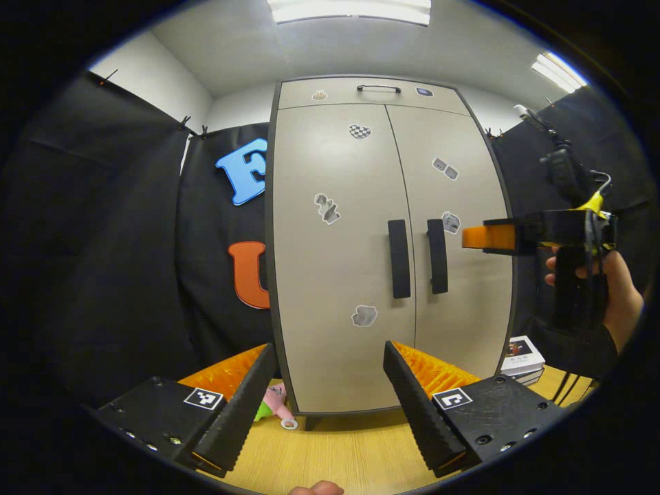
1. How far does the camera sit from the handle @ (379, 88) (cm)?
38.9
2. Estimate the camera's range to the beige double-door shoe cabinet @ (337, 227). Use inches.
14.5
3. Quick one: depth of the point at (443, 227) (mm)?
331
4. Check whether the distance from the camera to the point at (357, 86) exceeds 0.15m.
yes
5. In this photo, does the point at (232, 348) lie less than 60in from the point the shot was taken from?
yes
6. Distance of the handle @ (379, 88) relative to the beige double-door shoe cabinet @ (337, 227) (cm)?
41.3
